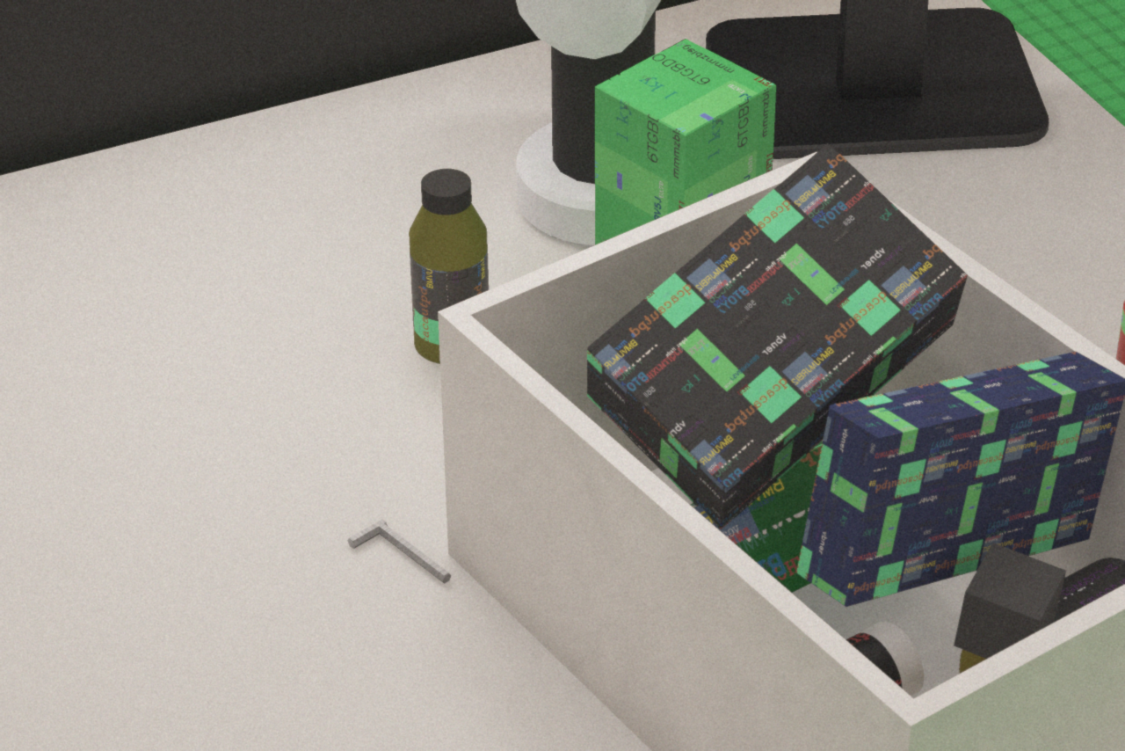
Q1. How far do you reckon the box at x=958, y=475 is from the hex key at x=401, y=545? Tell me briefly.
A1. Just about 0.36 m.

Q2. How far do you reckon the bottle at x=445, y=254 is from the monitor at x=889, y=78? Tell me briefly.
A2. Just about 0.41 m.

Q3. How far do you reckon the point at x=990, y=211 is from the point at x=530, y=630? Tell me briefly.
A3. Just about 0.50 m.

Q4. How far do you reckon the point at x=1057, y=529 is from the point at x=314, y=109? Tell me briefly.
A4. Just about 0.71 m.

Q5. How far do you reckon the point at x=912, y=209 is from the point at x=434, y=452? Tell me briefly.
A5. Just about 0.39 m.

Q6. When you look at this picture and think about how far things are from the camera, which would you say is nearer, the monitor at x=889, y=78 or the box at x=958, y=475? Tell me briefly.
A6. That would be the box.

Q7. Camera-to-bottle at x=445, y=254 range? Tell me briefly.
A7. Its depth is about 1.73 m.

Q8. please estimate depth for the hex key at x=401, y=545
Tell me briefly.
A8. Its depth is about 1.65 m.

